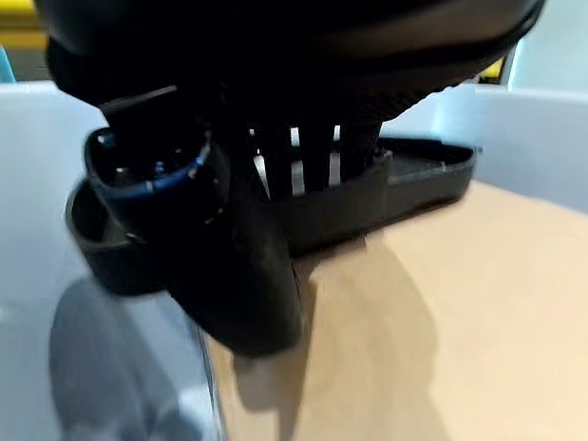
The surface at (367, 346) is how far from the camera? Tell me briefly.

Somewhere near 9.6 centimeters.

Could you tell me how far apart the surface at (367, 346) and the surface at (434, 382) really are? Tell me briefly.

I get 2.2 centimeters.

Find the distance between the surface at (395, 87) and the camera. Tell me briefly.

About 6.0 centimeters from the camera.

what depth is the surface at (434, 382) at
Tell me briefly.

Roughly 8.9 centimeters from the viewpoint.

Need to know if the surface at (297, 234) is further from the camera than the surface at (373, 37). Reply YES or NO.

YES

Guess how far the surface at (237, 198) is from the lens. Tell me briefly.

6.2 centimeters or so.

